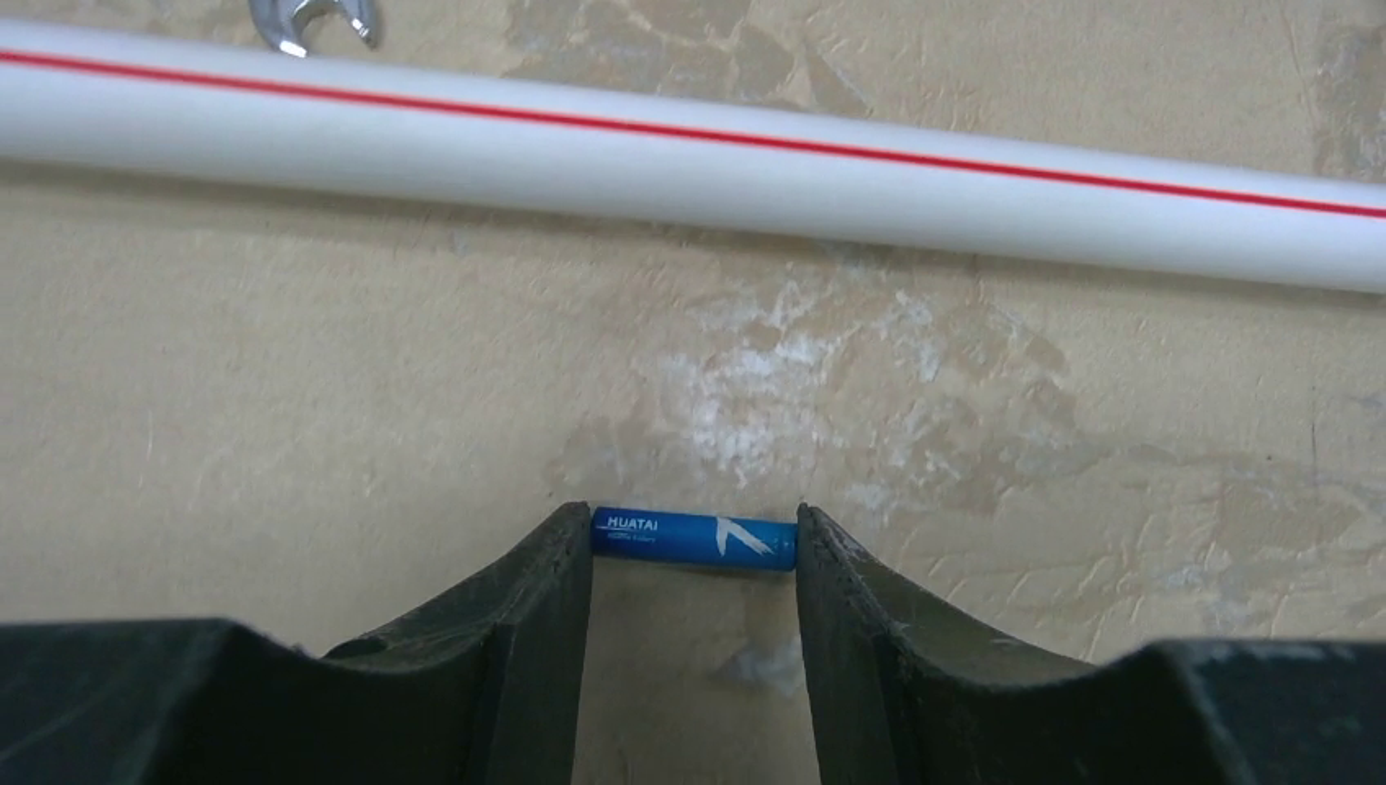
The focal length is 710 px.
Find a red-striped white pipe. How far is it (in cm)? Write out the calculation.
Position in the image: (118, 102)
Edges: (685, 222), (699, 102)
Size in the image = √((699 − 685)² + (222 − 102)²) = 121 px
True size ≈ 2.3 cm
Distance = focal length × true size ÷ size in the image = 710 × 2.3 ÷ 121 = 13.5 cm
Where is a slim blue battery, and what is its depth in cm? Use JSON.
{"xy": [680, 538], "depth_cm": 14.9}
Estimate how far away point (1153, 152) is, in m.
0.184
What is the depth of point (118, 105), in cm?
12.5
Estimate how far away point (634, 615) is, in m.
0.153
